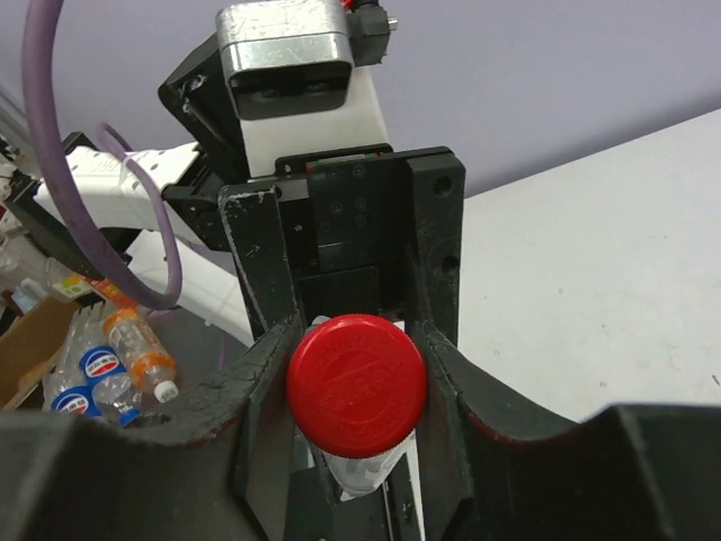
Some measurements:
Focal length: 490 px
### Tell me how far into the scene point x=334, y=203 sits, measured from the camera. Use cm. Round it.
Estimated at 20 cm.

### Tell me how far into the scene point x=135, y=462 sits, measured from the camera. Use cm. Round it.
Estimated at 3 cm.

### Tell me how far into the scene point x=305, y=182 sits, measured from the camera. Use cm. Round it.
Estimated at 20 cm.

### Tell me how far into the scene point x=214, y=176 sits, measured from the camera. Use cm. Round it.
Estimated at 33 cm.

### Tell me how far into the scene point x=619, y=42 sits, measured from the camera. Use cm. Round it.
Estimated at 65 cm.

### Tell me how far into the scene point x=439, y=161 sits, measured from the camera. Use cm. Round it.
Estimated at 19 cm.

